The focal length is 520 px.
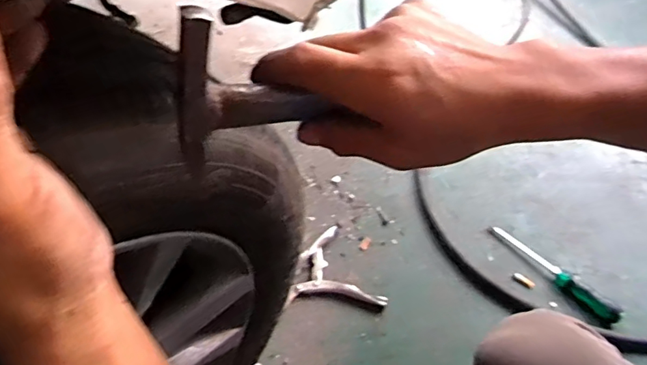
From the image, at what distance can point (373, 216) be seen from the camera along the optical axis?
99.9cm

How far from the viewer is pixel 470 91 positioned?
0.856 ft

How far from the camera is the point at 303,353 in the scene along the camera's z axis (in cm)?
82.5

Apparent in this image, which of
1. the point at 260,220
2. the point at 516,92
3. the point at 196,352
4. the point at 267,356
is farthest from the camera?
the point at 267,356

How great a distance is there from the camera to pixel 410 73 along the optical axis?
251mm

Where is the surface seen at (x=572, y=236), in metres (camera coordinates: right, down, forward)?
(0.500, 0.108, 1.041)

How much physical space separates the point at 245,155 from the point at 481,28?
129.7cm

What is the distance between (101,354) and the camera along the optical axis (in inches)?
8.23

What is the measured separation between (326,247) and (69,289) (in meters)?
0.771

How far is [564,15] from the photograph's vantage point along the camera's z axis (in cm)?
148.6

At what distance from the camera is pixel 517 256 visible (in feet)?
3.197

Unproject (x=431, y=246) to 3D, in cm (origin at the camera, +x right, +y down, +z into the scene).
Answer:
(20.1, 11.9, 96.8)

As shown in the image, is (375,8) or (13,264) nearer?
(13,264)

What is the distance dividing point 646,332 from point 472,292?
30.7 centimetres

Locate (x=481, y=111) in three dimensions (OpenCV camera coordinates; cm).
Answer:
(8.2, -3.7, 26.8)

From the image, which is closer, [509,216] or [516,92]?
[516,92]

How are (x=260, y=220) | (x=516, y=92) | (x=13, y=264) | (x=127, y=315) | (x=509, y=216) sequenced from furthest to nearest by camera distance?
1. (x=509, y=216)
2. (x=260, y=220)
3. (x=516, y=92)
4. (x=127, y=315)
5. (x=13, y=264)

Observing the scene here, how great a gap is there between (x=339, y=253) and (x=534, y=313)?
20.11 inches

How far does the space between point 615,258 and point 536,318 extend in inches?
27.32

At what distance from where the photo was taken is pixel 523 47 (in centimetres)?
28.4

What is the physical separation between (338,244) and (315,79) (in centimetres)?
71.3

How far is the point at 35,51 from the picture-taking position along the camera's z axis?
204mm

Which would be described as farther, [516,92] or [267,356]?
[267,356]
